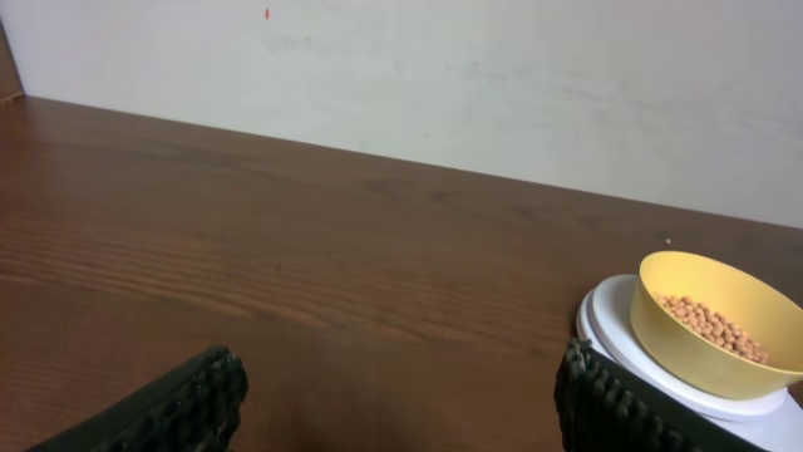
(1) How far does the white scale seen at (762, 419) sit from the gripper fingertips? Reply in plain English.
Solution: The gap from the gripper tips to the white scale seen at (762, 419) is around 32cm.
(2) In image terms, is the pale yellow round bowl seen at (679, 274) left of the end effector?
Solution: no
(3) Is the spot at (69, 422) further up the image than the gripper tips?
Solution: No.
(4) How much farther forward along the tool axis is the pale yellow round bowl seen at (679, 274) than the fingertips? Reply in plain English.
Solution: The axial distance from the jaws to the pale yellow round bowl seen at (679, 274) is 22cm.
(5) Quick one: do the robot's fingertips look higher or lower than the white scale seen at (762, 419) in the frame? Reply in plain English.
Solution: In the frame, the robot's fingertips appear higher than the white scale seen at (762, 419).
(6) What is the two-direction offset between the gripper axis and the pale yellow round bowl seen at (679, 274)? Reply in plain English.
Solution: To center the pale yellow round bowl seen at (679, 274) on the tool axis, the gripper moves 23cm right and 11cm down.
